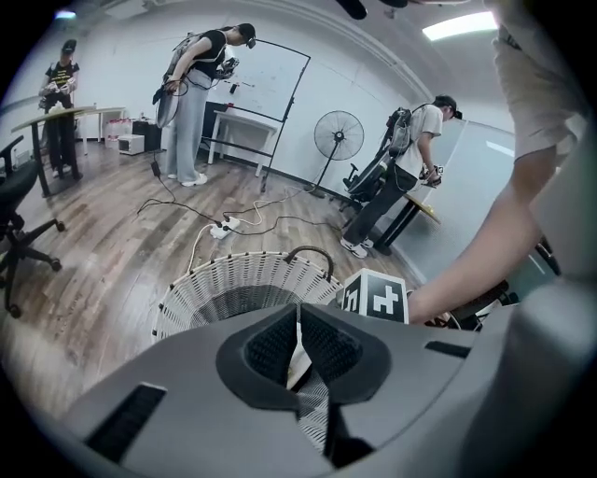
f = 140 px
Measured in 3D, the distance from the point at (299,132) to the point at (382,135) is 1.68 m.
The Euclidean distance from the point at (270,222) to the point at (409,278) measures 1.72 m.
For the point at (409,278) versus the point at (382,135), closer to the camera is the point at (409,278).
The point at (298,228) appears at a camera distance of 1.28 m.
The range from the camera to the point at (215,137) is 1.58 m.
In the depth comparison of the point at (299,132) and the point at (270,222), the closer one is the point at (270,222).
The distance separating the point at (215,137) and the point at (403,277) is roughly 3.03 m.
